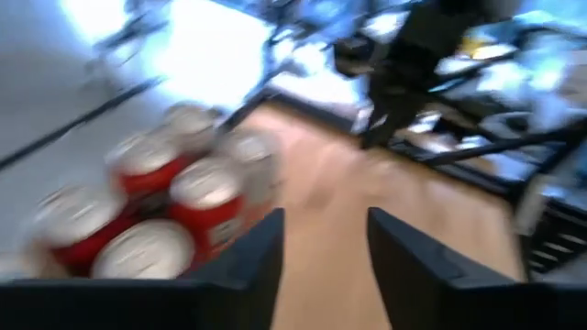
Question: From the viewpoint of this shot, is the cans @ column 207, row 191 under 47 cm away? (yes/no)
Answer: Yes

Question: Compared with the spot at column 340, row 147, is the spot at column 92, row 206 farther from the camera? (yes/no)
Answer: No

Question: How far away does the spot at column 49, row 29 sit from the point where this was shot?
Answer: Approx. 245.3 cm

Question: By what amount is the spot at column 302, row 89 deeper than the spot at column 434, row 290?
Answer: Approx. 86.1 cm

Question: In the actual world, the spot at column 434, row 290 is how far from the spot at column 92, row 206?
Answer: Approx. 24.3 cm

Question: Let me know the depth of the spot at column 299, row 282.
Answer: Approx. 49.4 cm

